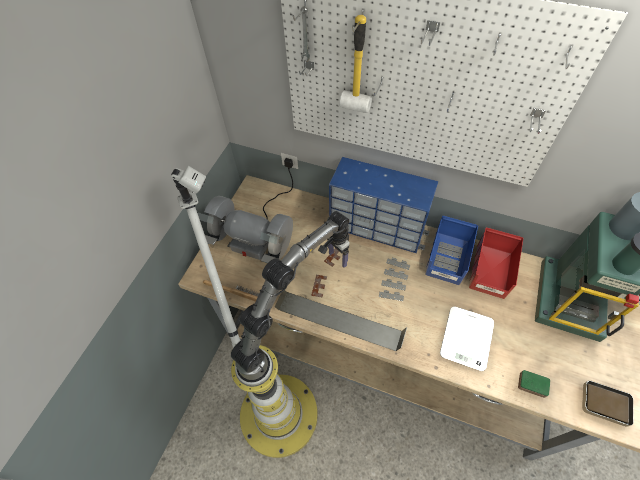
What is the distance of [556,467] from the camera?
2.17m

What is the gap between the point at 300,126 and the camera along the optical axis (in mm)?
1685

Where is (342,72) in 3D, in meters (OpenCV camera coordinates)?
(0.074, -0.554, 1.412)

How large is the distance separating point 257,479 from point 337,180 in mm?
1587

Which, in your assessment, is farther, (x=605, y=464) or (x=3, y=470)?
(x=605, y=464)

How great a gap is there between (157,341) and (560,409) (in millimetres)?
1601

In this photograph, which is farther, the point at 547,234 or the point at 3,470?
the point at 547,234

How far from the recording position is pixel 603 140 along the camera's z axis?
1.29 meters

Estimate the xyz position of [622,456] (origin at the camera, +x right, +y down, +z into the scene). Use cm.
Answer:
(155.1, 111.0, 218.7)

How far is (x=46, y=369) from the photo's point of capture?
1.30 m

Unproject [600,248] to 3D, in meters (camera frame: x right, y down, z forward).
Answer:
(0.906, 0.027, 1.379)

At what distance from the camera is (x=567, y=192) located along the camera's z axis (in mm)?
1496

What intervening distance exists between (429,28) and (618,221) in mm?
864

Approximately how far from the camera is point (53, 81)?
1.04 m

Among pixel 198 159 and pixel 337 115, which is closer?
pixel 337 115

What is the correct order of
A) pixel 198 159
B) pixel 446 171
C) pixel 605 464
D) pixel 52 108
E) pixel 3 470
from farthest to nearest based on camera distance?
pixel 605 464 > pixel 198 159 > pixel 446 171 > pixel 3 470 > pixel 52 108

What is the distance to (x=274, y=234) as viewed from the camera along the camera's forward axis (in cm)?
168.5

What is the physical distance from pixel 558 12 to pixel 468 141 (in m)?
0.47

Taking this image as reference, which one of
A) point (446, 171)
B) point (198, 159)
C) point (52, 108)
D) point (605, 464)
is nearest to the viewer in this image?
point (52, 108)

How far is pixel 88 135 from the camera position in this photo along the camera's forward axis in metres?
1.19

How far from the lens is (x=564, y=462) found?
7.152 feet

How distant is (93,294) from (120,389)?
0.52 m

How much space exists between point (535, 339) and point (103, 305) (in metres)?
1.57
